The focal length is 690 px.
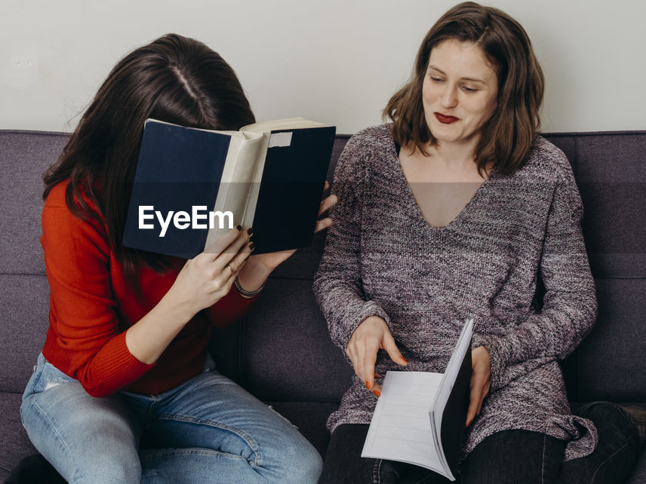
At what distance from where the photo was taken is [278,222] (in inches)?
42.1

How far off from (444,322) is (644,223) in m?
0.48

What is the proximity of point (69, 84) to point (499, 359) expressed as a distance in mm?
1107

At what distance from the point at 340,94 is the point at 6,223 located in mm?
792

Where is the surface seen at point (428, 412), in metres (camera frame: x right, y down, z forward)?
(0.15, 0.24, 1.02)

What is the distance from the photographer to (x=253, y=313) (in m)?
1.40

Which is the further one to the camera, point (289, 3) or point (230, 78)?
point (289, 3)

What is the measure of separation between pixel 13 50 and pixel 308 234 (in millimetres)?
897

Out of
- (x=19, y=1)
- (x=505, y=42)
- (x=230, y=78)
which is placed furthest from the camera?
(x=19, y=1)

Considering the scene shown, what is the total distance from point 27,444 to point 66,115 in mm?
762

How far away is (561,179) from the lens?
4.37ft

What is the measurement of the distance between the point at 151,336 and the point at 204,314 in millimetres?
255

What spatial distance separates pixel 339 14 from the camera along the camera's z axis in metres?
1.56

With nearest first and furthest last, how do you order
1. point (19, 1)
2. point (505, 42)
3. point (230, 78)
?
1. point (230, 78)
2. point (505, 42)
3. point (19, 1)

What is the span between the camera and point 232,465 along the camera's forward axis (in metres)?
1.13

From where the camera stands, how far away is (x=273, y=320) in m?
1.41

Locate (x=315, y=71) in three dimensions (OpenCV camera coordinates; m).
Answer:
(-0.02, -0.39, 1.59)

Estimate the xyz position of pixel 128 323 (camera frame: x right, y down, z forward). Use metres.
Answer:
(-0.34, 0.14, 1.19)

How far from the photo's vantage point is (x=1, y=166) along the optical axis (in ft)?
4.43

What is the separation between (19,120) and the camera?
1577mm

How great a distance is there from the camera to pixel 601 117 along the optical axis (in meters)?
1.67

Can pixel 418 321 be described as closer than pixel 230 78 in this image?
No
